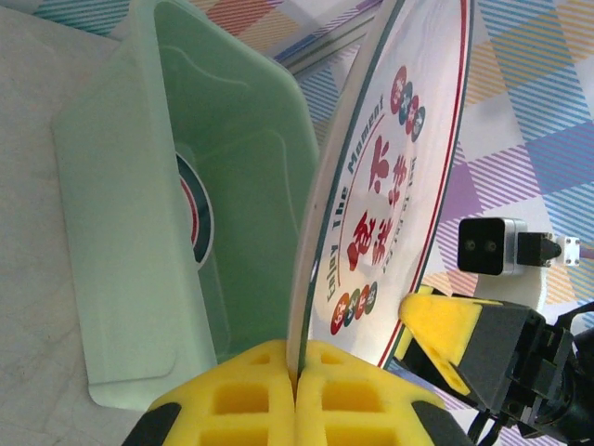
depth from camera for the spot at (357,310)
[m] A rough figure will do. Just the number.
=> 0.15
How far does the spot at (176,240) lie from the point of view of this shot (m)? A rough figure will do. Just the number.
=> 0.24
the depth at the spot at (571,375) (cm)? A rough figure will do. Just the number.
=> 25
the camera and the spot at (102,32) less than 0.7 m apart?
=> yes
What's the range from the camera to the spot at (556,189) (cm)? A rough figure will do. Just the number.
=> 56
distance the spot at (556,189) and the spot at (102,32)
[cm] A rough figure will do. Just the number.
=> 69
